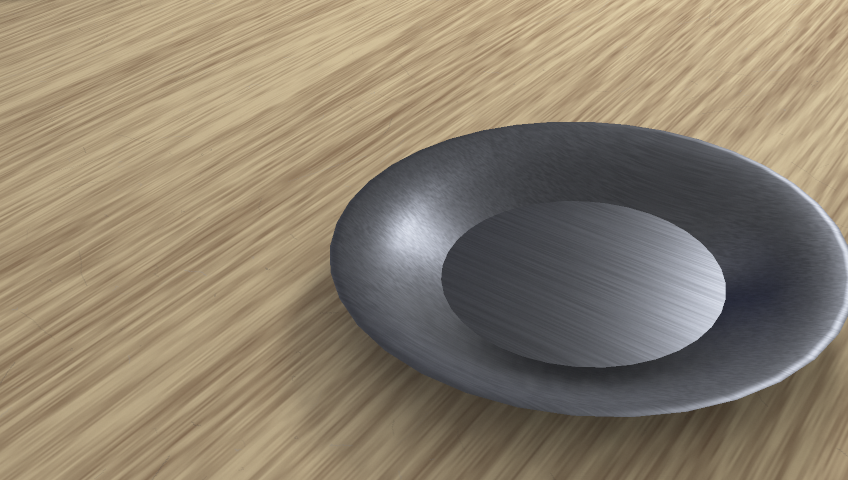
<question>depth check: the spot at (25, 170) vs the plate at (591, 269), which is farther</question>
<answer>The spot at (25, 170).</answer>
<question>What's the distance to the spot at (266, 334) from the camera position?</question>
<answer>32.2cm.</answer>
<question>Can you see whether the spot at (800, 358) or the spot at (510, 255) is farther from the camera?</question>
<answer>The spot at (510, 255).</answer>
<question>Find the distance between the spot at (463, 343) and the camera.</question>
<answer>30.1cm.</answer>
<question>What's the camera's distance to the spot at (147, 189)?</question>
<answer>40.6cm.</answer>
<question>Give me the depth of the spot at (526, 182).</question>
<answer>38.2cm.</answer>
